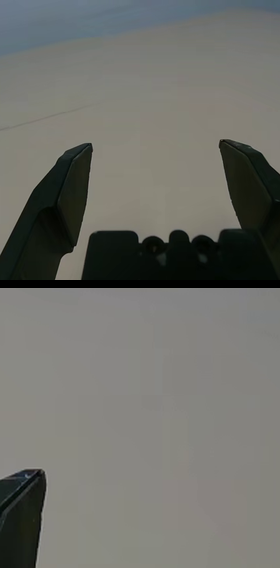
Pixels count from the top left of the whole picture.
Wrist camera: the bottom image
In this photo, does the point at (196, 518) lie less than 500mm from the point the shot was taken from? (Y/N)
Y
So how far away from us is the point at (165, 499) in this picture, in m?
Approx. 0.316m
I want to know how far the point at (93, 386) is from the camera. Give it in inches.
Approx. 16.7in
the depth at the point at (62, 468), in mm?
Approx. 338mm
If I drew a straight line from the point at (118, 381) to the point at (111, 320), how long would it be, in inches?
Approx. 4.9in
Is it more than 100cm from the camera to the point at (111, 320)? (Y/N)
N
